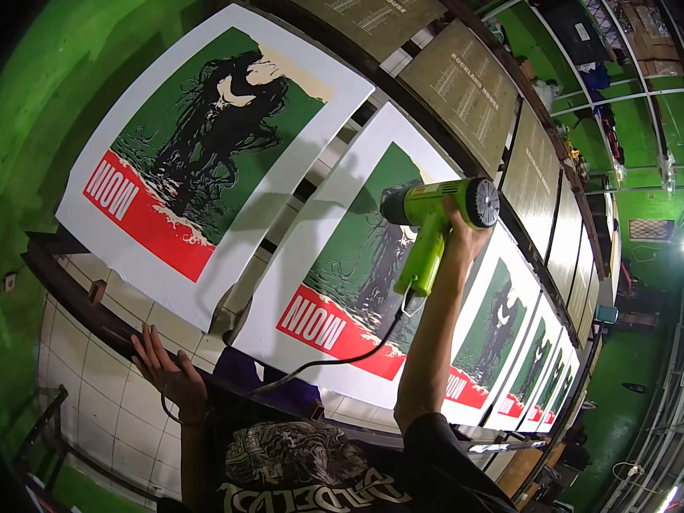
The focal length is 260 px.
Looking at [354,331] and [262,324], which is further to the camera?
[354,331]

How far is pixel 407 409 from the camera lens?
1.220 feet

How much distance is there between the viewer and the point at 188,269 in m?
0.409

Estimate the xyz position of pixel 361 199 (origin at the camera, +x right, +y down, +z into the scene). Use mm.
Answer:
(40, -118, 539)

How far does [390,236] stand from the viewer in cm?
56.4

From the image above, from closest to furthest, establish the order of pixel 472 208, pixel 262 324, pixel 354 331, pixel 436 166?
pixel 472 208, pixel 262 324, pixel 354 331, pixel 436 166

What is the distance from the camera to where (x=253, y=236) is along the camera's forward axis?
17.71 inches

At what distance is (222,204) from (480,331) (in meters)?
0.780

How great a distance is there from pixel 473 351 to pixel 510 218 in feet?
1.674

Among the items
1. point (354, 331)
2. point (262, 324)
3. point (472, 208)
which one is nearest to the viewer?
point (472, 208)

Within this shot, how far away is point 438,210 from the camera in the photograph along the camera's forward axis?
0.352m

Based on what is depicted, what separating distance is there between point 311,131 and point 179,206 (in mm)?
289

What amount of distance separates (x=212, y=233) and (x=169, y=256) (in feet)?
0.304

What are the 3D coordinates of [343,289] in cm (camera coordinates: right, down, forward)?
(0.3, 6.6, 53.1)

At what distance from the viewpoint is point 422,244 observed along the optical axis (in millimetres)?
344

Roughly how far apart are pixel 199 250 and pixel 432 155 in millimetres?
573

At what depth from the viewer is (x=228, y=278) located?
43.4cm

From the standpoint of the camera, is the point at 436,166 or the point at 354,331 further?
the point at 436,166

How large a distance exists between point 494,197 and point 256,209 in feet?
1.276

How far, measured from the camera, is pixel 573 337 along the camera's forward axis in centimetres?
134.0

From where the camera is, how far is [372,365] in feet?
1.876

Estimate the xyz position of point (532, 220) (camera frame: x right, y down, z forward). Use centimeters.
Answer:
(74.7, -14.7, 83.7)
